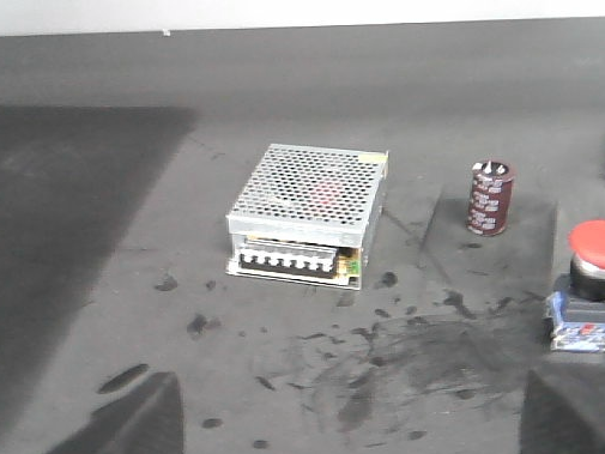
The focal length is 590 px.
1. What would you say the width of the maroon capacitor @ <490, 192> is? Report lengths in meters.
0.029 meters
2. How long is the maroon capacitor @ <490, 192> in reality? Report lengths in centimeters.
5.7 centimeters
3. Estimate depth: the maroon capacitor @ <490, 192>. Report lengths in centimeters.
43.1 centimeters
